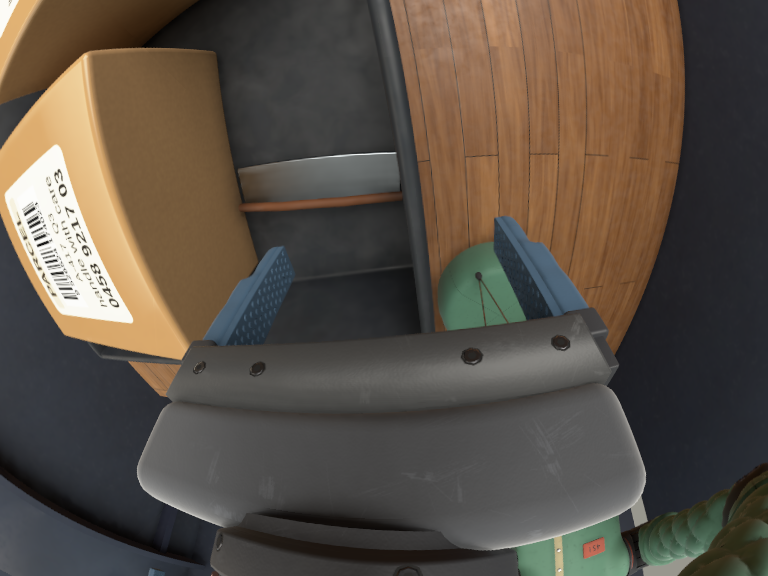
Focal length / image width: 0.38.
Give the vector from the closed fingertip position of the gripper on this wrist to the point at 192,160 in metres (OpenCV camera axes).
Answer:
(-0.211, -0.118, 0.101)

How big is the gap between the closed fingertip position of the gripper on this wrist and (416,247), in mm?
79

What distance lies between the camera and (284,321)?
0.384 metres

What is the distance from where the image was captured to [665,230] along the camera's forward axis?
1.112m

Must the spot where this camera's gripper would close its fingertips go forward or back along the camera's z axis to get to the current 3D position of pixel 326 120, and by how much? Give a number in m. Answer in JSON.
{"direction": "forward", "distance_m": 0.161}

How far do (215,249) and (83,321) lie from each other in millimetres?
247

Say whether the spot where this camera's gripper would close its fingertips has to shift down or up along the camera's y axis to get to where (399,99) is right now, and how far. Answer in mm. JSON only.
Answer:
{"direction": "up", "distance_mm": 98}

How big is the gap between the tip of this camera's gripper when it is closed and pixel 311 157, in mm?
250

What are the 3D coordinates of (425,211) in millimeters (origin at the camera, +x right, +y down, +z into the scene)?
(175, -323, 1204)

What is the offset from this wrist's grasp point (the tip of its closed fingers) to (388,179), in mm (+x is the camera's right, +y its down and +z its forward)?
(4, -114, 199)

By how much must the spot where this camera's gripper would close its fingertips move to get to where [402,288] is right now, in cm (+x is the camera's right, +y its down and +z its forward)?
(2.3, 2.2, 24.6)

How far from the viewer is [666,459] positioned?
98.1 centimetres

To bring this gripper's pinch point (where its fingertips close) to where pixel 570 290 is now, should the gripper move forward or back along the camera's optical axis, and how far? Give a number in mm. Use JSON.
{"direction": "back", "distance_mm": 66}

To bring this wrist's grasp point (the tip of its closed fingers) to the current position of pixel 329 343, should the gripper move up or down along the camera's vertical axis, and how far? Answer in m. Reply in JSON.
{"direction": "down", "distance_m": 0.035}

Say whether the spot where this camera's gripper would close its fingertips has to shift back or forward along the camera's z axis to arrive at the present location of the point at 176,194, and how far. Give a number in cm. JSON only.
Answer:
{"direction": "forward", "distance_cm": 8.4}

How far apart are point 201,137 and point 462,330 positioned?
0.350 meters

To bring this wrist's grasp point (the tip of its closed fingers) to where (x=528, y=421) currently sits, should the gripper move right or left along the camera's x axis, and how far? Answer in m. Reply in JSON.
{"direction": "right", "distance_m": 0.023}

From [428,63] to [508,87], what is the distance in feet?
1.032

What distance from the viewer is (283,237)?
16.31 inches

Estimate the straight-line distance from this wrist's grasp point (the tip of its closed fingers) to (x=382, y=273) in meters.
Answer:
0.284
